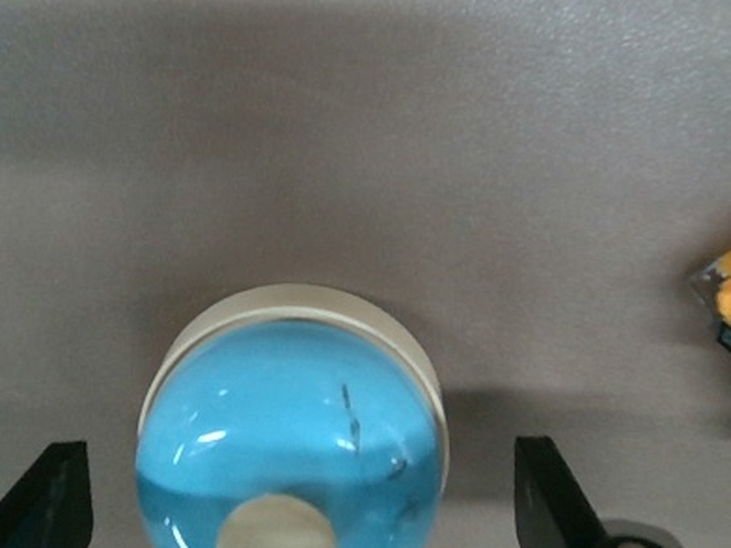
Are my fingertips within 100mm of the blue bell seen at (293, 457)? Reply YES or NO.
YES
